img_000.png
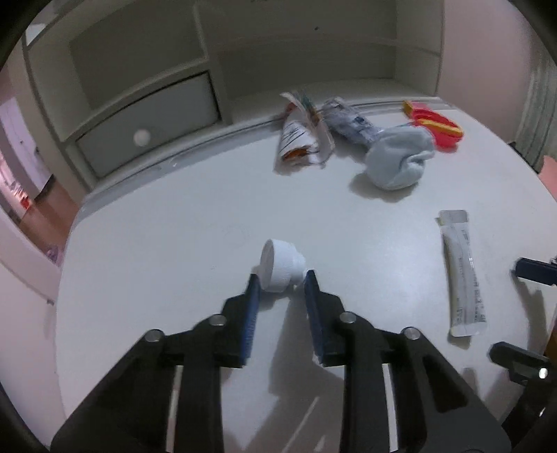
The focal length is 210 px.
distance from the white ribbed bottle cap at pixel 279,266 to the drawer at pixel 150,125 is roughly 273 millimeters
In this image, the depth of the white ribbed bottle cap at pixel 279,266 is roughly 110 millimeters.
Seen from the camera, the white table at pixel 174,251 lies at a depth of 155 millimeters.
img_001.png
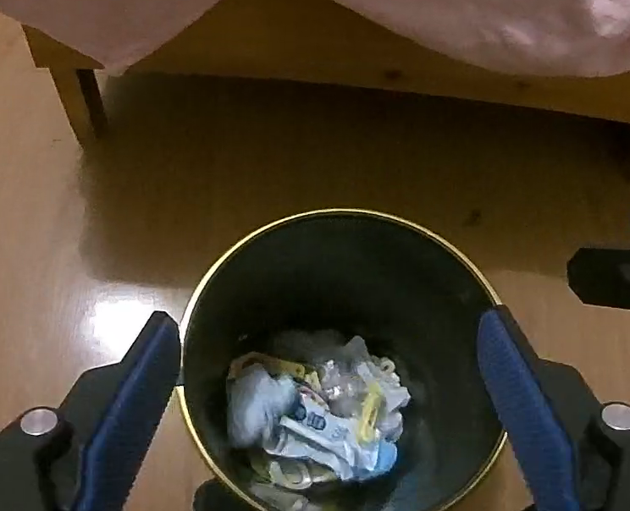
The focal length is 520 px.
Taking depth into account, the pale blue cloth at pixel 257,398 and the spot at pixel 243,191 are 301 millimeters apart.
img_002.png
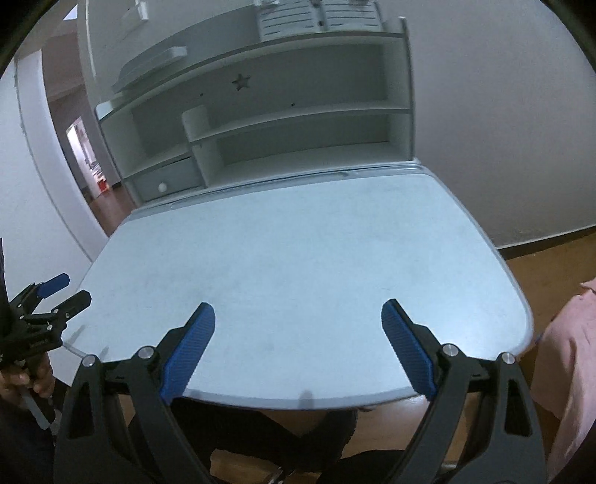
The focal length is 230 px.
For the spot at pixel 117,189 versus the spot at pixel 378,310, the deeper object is the spot at pixel 117,189.
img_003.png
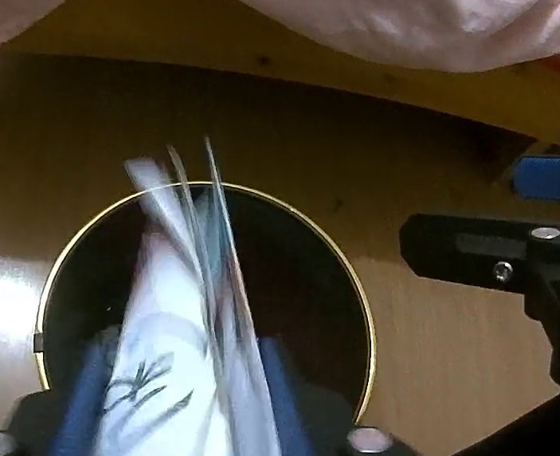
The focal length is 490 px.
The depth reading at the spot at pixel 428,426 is 615 millimeters.
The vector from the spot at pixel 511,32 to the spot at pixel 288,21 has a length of 234 millimeters.
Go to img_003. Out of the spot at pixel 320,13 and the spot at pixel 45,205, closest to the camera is the spot at pixel 320,13.
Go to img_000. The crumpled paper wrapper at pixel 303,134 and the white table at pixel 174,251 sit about 157 millimeters from each other.
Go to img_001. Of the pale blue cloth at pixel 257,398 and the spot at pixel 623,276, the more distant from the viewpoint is the pale blue cloth at pixel 257,398.
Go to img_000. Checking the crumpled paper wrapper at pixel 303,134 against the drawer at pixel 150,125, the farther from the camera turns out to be the drawer.
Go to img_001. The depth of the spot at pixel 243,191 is 676 millimeters.
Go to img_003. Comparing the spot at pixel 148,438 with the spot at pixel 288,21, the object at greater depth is the spot at pixel 288,21.
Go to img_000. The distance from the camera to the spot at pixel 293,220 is 160 millimeters.
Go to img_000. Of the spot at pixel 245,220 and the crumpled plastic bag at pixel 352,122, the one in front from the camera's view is the spot at pixel 245,220.
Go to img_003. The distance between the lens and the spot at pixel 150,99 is 701 millimeters.
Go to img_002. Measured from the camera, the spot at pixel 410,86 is 337 millimeters away.
